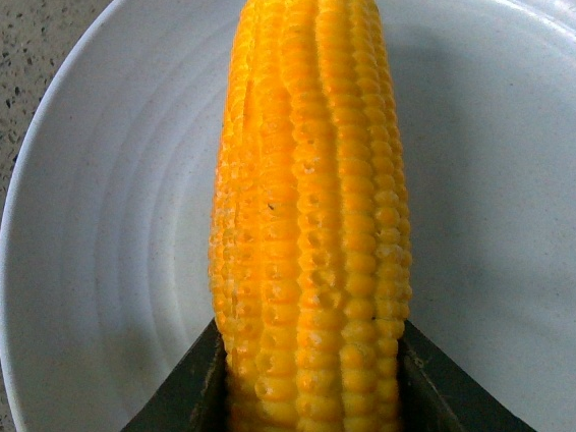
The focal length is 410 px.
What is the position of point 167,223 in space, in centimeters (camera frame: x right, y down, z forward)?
(-3.7, 0.2, 12.3)

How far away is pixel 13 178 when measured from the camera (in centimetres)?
10.3

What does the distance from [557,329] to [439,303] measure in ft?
0.116

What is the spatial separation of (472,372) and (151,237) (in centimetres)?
10.2

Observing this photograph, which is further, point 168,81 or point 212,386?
point 168,81

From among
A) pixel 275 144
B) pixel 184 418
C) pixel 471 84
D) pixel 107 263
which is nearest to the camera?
pixel 184 418

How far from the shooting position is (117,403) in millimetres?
107

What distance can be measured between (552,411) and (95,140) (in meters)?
0.152

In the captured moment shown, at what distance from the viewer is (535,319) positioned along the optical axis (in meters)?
0.121

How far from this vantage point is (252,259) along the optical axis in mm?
80

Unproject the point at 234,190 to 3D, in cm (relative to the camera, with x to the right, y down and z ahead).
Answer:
(-1.2, -0.6, 8.8)

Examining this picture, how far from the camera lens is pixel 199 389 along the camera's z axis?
0.224 ft

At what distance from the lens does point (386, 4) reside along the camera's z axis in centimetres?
13.9

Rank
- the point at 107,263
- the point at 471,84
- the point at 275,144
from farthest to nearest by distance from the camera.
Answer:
the point at 471,84, the point at 107,263, the point at 275,144

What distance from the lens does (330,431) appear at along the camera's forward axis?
0.232 feet

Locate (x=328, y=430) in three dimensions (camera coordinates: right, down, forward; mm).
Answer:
(7, 38, 71)

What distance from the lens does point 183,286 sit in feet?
0.389

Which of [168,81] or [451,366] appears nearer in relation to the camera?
[451,366]

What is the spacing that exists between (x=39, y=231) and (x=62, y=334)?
0.028 metres

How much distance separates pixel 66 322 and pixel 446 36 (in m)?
0.149

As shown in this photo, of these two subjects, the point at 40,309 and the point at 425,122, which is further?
the point at 425,122

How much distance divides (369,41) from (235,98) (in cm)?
3.6

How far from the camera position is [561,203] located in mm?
130
